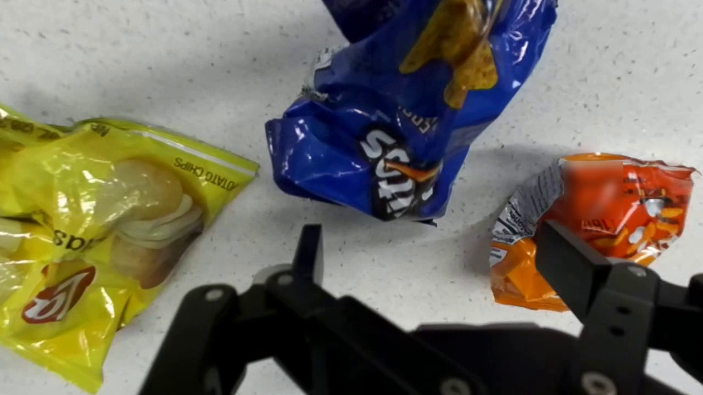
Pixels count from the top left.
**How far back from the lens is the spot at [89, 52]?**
Looks like 189 millimeters.

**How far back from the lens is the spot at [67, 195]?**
Looks like 182 millimeters.

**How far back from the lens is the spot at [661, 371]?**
Looks like 333 millimeters.

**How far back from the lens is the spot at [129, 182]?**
Looks like 189 millimeters.

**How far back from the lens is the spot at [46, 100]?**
Looks like 199 millimeters.

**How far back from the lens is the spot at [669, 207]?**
Looks like 189 millimeters.

